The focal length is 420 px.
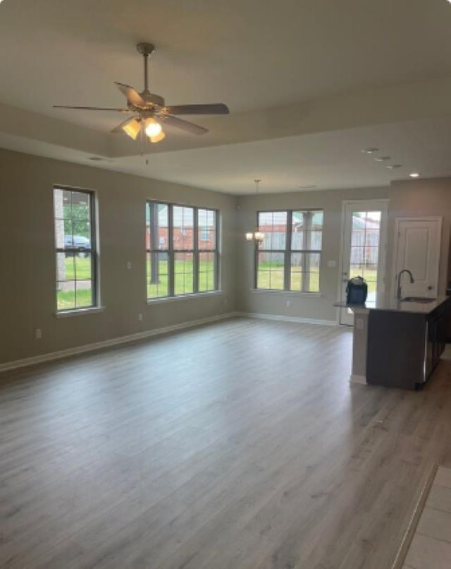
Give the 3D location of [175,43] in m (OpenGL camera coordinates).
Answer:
(-0.35, 1.67, -2.95)

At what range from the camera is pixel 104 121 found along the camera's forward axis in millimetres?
4793

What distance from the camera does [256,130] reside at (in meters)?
4.36

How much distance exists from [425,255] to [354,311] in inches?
110

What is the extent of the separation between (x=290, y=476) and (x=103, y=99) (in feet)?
12.0

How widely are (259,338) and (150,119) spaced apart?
15.6 ft

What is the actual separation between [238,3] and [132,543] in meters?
3.00

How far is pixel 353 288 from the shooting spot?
16.1ft

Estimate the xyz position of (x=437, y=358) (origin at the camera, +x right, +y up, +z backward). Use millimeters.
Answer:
(2629, -914, -5266)

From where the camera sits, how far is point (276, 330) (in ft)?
25.7

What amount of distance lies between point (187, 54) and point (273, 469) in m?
3.00

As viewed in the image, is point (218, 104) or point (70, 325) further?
point (70, 325)

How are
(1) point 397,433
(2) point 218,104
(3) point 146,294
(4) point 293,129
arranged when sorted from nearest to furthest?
1. (2) point 218,104
2. (1) point 397,433
3. (4) point 293,129
4. (3) point 146,294

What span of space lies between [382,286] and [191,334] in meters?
3.60

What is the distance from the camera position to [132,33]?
282 cm

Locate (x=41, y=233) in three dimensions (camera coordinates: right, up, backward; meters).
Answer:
(-2.37, 0.66, -5.46)

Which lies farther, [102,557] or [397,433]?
[397,433]

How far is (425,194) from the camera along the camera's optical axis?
670 centimetres

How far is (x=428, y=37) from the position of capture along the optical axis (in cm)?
282

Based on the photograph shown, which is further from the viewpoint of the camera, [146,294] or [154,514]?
[146,294]

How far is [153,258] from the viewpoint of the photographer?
734 centimetres

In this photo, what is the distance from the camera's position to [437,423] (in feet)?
12.0

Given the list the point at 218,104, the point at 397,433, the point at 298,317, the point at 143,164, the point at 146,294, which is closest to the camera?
the point at 218,104
